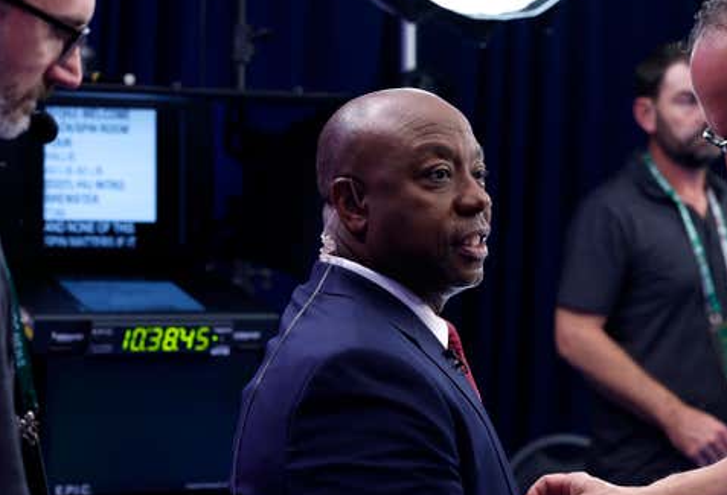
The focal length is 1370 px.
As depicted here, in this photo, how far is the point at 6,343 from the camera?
1.09 meters

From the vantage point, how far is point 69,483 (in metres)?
2.33

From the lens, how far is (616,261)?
319cm

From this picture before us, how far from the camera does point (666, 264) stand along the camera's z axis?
3.18 m

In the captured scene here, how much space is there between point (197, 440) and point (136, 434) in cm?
11

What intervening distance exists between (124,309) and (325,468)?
113 centimetres

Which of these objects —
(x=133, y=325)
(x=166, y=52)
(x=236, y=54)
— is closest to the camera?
(x=133, y=325)

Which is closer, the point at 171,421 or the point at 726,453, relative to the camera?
the point at 171,421

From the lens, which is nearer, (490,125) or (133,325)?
(133,325)

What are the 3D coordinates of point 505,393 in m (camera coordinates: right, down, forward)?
(0.40, 0.42, 3.87)

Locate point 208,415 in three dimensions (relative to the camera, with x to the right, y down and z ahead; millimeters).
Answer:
(-275, 296, 2418)

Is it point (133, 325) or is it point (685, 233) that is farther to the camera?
point (685, 233)

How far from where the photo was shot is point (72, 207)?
2.70m

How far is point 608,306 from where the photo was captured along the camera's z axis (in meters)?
3.19

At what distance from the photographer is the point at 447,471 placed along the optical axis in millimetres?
1341

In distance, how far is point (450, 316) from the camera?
3.39 meters

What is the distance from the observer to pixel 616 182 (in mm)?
3339

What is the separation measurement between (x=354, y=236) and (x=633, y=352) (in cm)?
178

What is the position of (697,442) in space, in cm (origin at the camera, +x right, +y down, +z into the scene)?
(74, 43, 302)

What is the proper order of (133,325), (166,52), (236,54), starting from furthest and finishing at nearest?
(166,52)
(236,54)
(133,325)

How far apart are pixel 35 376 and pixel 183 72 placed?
4.13ft

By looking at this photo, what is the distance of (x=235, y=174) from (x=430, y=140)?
53.8 inches

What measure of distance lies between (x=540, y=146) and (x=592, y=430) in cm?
95
